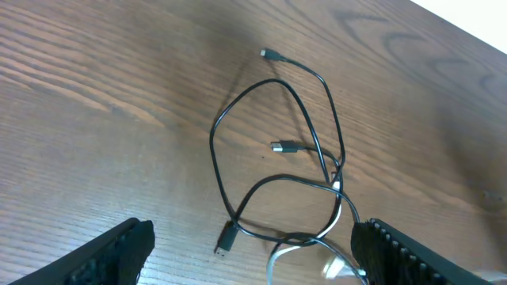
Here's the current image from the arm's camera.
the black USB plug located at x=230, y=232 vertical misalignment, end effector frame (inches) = down 6.3
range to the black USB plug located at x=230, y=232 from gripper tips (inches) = 8.9
